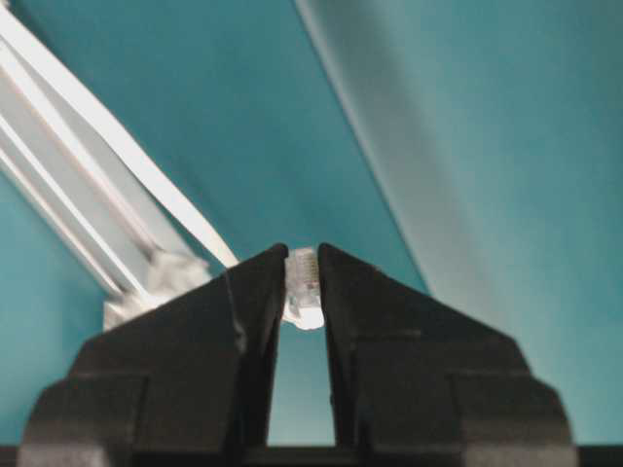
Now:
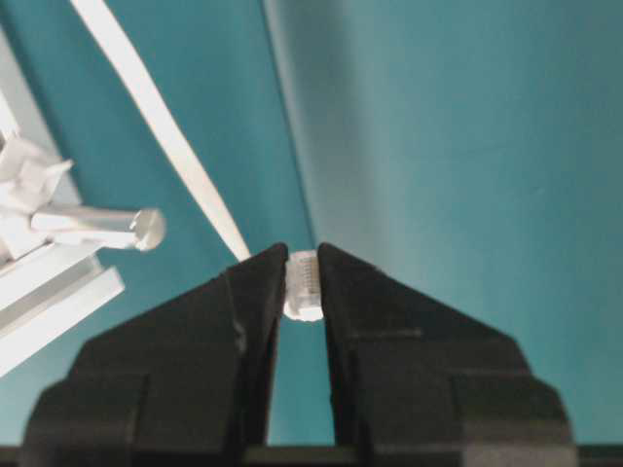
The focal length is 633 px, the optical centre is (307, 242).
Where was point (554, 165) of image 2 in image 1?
[607, 140]
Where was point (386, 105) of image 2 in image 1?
[443, 119]
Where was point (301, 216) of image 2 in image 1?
[390, 229]
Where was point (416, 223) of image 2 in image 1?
[493, 213]
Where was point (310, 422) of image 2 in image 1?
hidden
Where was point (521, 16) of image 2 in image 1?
[544, 19]
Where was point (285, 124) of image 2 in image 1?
[358, 155]
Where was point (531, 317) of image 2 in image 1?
[619, 274]
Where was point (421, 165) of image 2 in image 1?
[485, 164]
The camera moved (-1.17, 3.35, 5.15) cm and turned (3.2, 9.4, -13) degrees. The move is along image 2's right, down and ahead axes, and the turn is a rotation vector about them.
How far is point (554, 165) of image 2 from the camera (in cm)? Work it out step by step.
Same point in image 1: (607, 140)
Lens distortion: small
Without the rotation = (607, 140) rotated by (-3.2, -9.4, 13) degrees = (498, 235)
Disparity in y = 235 − 165 = 70 px
Pixels from centre = 235 − 242 = -7 px
Depth = (focal length × move down − pixels from centre × move ahead) / disparity = (633 × 3.35 − (-7) × 5.15) / 70 = (2120.55 − (-36.05)) / 70 = 2156.6 / 70 = 30.8 cm
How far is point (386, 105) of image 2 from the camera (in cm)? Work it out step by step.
Same point in image 1: (443, 119)
Lens distortion: small
Without the rotation = (443, 119) rotated by (-3.2, -9.4, 13) degrees = (357, 179)
Disparity in y = 179 − 105 = 74 px
Pixels from centre = 179 − 242 = -63 px
Depth = (focal length × move down − pixels from centre × move ahead) / disparity = (633 × 3.35 − (-63) × 5.15) / 74 = (2120.55 − (-324.45)) / 74 = 2445 / 74 = 33.0 cm
